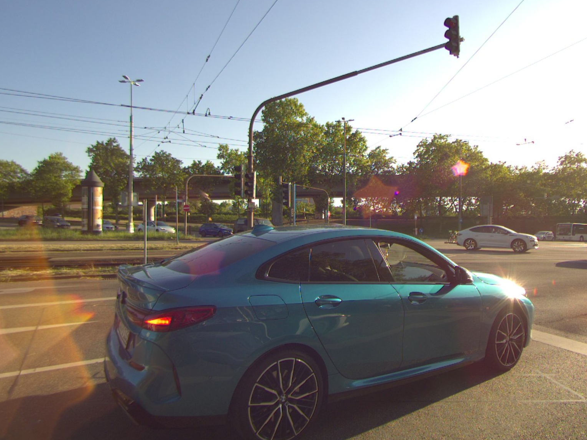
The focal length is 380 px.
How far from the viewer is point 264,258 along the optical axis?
263 centimetres

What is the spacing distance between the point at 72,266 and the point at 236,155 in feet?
143

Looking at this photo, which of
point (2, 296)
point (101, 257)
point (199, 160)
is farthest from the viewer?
point (199, 160)

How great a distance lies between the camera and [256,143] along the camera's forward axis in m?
50.2

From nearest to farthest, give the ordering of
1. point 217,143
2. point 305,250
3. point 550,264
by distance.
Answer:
point 305,250
point 550,264
point 217,143

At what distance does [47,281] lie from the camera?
9097mm

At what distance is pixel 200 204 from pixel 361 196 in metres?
33.0

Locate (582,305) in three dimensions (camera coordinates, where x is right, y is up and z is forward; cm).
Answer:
(537, -152, 678)

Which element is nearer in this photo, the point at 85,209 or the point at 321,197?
the point at 85,209

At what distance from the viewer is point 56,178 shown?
77.2 meters

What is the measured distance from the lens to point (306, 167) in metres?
56.7

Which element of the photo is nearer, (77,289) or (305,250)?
(305,250)

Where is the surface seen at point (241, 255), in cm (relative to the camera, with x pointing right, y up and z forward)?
(-36, -24, 266)

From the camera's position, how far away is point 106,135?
69622 mm

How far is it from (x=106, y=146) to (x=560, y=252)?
73580mm

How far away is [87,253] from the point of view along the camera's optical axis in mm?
15931

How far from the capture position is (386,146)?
76.7 meters

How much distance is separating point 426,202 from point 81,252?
198ft

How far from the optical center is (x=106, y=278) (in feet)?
31.3

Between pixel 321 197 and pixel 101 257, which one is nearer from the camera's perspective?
pixel 101 257

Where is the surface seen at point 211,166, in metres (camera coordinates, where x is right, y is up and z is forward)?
(-13.09, 8.33, 61.50)

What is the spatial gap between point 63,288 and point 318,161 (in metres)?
50.0

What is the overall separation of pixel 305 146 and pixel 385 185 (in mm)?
36000
